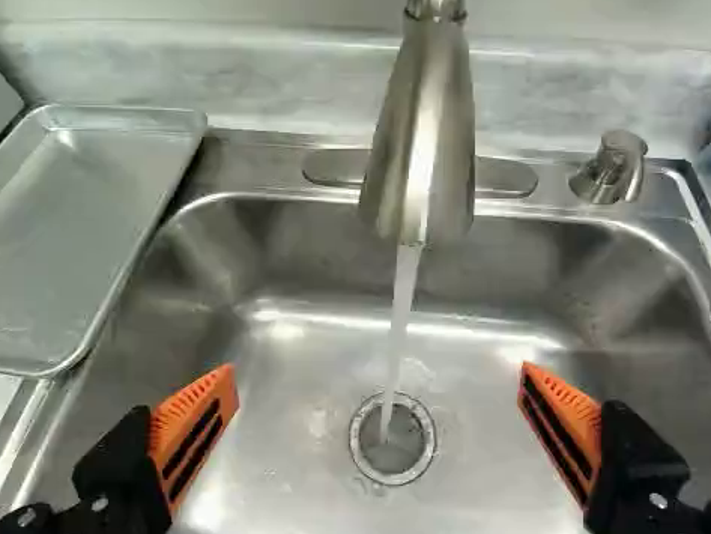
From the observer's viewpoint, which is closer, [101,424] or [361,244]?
[101,424]

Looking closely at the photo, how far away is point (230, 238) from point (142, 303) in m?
0.125

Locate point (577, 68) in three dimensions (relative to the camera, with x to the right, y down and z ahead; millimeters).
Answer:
(228, -203, 365)

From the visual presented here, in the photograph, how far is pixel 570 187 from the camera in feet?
1.255

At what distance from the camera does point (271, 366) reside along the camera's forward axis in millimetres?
498

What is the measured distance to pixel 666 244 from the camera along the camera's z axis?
1.103 feet

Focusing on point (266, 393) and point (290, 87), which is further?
point (266, 393)

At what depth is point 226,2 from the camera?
39.2 cm

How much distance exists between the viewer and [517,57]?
368 millimetres

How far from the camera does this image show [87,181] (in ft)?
1.395

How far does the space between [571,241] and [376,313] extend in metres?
0.261

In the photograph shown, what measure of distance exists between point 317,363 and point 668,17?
0.544 meters

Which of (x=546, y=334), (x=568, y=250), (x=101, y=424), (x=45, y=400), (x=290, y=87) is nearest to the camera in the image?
(x=45, y=400)

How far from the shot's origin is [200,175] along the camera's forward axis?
422 millimetres

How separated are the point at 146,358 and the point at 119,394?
0.042 m

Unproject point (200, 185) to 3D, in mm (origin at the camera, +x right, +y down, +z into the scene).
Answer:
(-172, -89, 414)

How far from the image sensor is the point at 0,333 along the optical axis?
32.2 cm

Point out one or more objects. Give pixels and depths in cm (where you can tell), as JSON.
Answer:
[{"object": "faucet", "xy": [424, 140], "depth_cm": 14.5}, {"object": "drain", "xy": [391, 438]}, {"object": "metal tray", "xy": [38, 236], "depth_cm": 38.2}]
